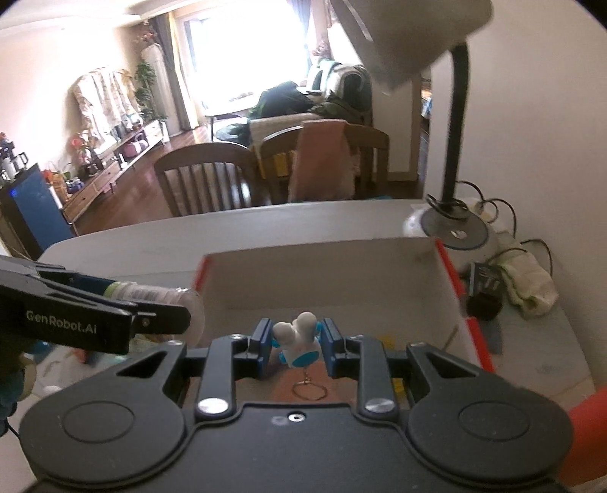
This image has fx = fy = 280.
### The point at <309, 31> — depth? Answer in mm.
3276

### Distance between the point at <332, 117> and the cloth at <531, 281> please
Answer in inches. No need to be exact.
62

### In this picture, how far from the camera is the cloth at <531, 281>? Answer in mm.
336

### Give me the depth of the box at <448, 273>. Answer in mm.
264

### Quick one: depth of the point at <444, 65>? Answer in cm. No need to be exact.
63

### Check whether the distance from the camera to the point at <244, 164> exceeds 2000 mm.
no

